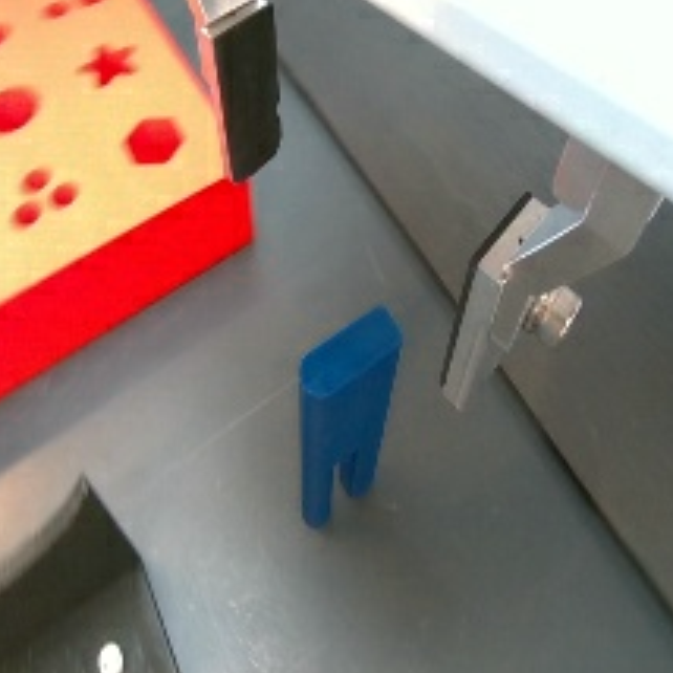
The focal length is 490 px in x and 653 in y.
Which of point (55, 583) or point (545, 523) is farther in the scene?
point (545, 523)

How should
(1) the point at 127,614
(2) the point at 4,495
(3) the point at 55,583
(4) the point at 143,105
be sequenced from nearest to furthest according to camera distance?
(3) the point at 55,583, (1) the point at 127,614, (2) the point at 4,495, (4) the point at 143,105

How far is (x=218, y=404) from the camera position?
0.27 metres

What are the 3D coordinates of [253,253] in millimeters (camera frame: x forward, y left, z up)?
(323, 55, 41)

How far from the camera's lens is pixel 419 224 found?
0.32 meters

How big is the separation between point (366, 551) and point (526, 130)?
0.20 meters

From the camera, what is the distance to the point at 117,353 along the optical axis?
0.28 meters

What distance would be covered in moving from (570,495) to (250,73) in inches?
8.95

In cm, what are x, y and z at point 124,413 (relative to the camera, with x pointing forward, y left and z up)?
(26.9, 11.8, -3.2)

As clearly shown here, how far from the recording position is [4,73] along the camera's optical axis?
314mm

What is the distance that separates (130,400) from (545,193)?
9.74 inches

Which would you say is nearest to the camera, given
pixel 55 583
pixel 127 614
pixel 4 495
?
pixel 55 583

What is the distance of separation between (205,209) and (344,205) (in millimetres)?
102

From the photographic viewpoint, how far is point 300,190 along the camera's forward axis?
351 mm

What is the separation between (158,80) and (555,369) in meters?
0.28

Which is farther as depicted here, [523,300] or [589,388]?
[589,388]

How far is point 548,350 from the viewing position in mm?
269

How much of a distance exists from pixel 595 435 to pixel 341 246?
17.3cm

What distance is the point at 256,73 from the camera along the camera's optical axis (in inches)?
5.51

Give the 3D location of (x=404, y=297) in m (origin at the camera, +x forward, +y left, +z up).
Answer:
(0.314, -0.043, 0.019)

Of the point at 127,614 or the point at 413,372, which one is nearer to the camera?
the point at 127,614

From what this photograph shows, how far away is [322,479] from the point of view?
0.686 feet

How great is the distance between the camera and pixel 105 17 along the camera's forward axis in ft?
1.14
